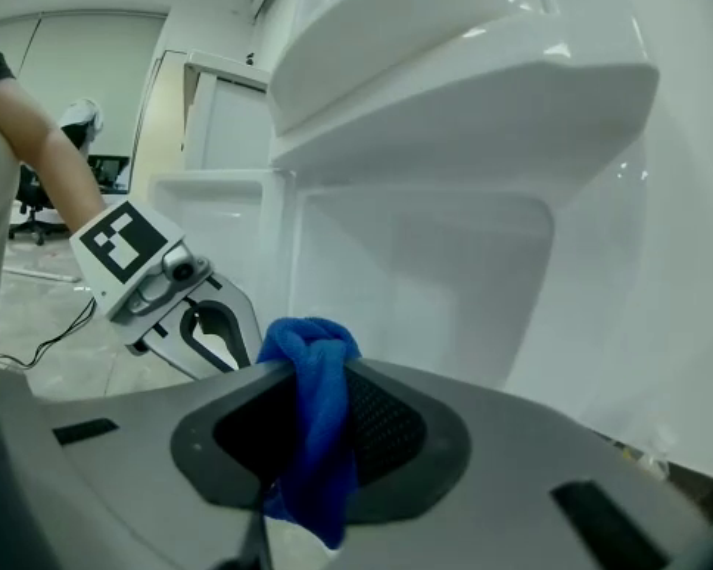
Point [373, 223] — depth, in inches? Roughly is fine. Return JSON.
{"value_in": 12}
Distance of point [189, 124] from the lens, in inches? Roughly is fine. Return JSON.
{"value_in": 17}
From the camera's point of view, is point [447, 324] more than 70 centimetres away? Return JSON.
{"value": false}
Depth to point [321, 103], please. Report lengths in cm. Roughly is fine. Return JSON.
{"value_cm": 12}
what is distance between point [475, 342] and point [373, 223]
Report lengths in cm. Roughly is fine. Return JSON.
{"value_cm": 20}
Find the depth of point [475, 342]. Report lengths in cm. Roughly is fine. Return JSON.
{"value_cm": 26}
